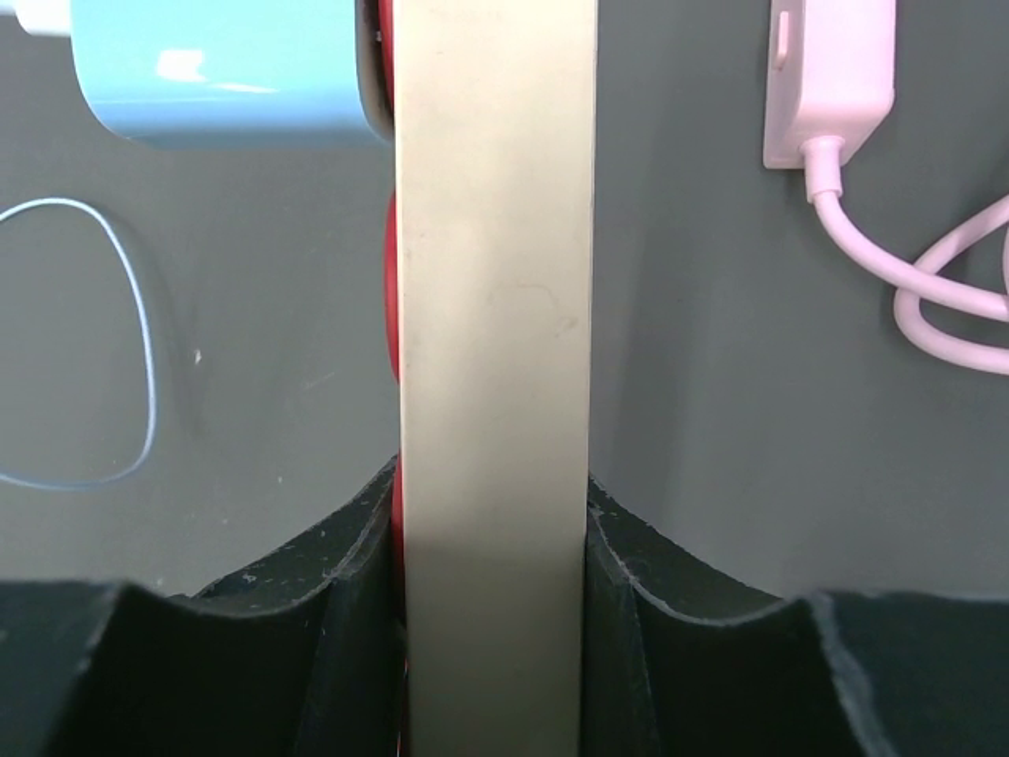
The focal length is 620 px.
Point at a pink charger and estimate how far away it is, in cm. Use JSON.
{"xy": [828, 79], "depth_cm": 18.3}
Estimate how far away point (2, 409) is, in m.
0.34
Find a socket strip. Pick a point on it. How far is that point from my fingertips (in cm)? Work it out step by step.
Where the fingertips would meet: at (488, 467), depth ~ 14.9 cm
Socket strip: at (495, 286), depth ~ 8.9 cm
Ahead = object depth - fingertip depth = 8.9 - 14.9 = -6.0 cm
Right of the fingertips ~ 0.2 cm
Down from the fingertips ~ -3.4 cm
Total distance = sqrt(ahead**2 + right**2 + down**2) = sqrt((-6.0)**2 + 0.2**2 + (-3.4)**2) = 6.9 cm
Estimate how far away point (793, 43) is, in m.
0.20
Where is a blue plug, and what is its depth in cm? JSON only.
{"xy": [237, 71], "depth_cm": 8.9}
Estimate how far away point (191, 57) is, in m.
0.09
